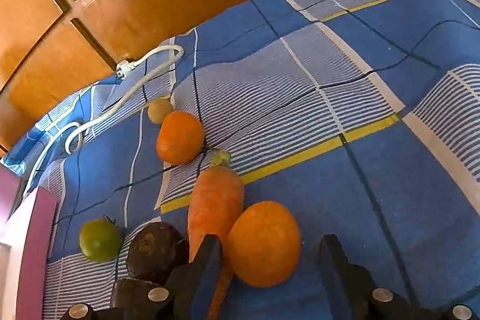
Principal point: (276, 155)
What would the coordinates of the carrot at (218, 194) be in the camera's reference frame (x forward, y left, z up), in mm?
(140, 27, -14)
